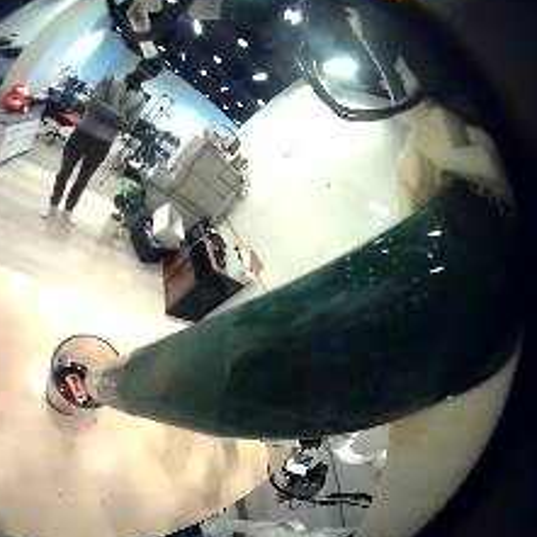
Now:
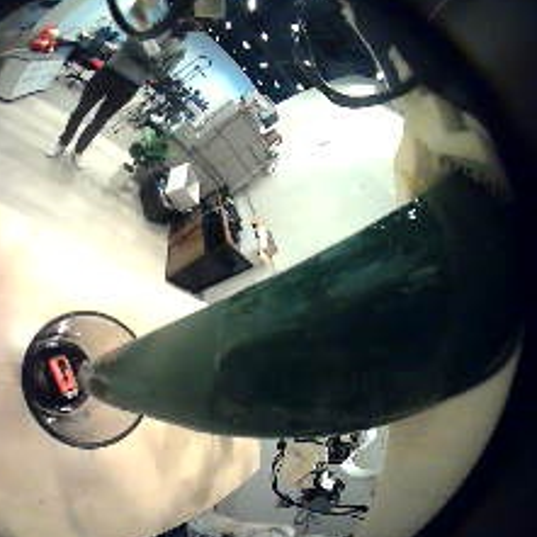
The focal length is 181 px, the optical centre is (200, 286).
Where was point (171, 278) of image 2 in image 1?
[170, 311]
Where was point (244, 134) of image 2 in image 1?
[213, 166]
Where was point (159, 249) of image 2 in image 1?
[155, 287]
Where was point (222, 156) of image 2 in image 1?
[197, 191]
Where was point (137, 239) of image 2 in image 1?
[134, 281]
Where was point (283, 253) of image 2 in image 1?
[267, 269]
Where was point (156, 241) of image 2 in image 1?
[152, 280]
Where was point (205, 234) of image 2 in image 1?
[194, 265]
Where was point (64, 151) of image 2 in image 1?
[56, 211]
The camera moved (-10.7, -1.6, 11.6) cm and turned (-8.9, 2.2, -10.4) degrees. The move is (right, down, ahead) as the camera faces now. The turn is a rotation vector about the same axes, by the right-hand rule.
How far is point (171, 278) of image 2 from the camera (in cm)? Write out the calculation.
Match in image 1: (170, 311)
Lens distortion: small
With the camera's turn undone = (170, 311) rotated by (8.9, -2.2, 10.4) degrees = (162, 277)
Disparity in x = 162 - 171 = -9 px, too small to triangulate
Depth by eye ≈ 169.3 cm
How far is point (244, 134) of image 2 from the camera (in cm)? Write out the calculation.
Match in image 1: (213, 166)
Lens distortion: too large to triangulate
Depth by eye ≈ 148.2 cm
